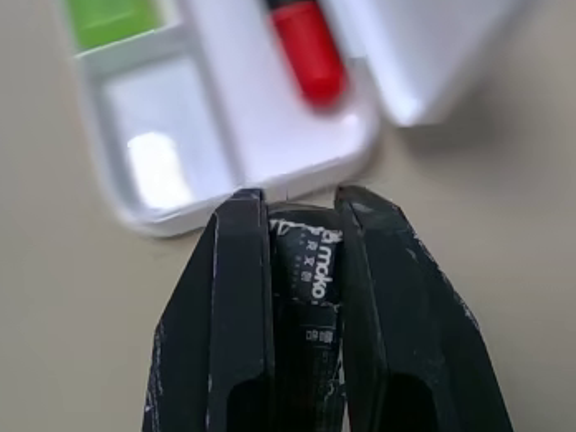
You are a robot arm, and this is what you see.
1. Let me know the depth of the small dark grey block near column 310, row 333. Roughly is fine.
Roughly 110 mm.
2. Please estimate how far the surface at column 78, row 431 lies from the small dark grey block near column 310, row 333. Roughly is fine.
Roughly 112 mm.
3. What's the distance from my viewpoint to the surface at column 220, row 159? Roughly is fine.
Roughly 207 mm.
4. Depth check: is the surface at column 403, row 384 in front of the surface at column 505, row 141 from the camera's point of view? True or false?
True.
5. Estimate the camera's range to the surface at column 78, row 431. Roughly is fine.
Roughly 190 mm.
6. The surface at column 211, row 381 — depth? Roughly is fine.
Roughly 81 mm.
7. What distance is there between the surface at column 341, row 45 and the surface at column 403, row 384? Roughly is fine.
Roughly 145 mm.
8. Estimate the true distance between the surface at column 505, row 141 and the surface at column 220, row 159. Roughly is fine.
Roughly 93 mm.
